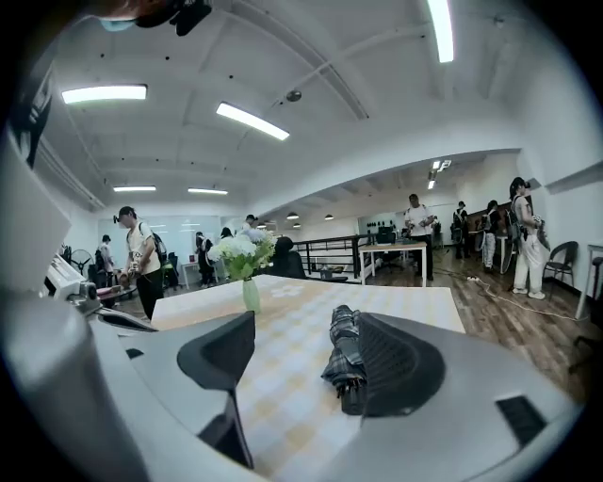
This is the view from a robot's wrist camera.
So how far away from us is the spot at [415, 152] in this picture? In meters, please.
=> ~1.97 meters
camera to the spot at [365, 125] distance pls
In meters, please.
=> ~2.51 meters
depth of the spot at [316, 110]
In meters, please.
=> ~2.44 meters
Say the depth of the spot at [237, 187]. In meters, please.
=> ~5.63 meters
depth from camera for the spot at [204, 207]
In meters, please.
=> ~4.87 meters
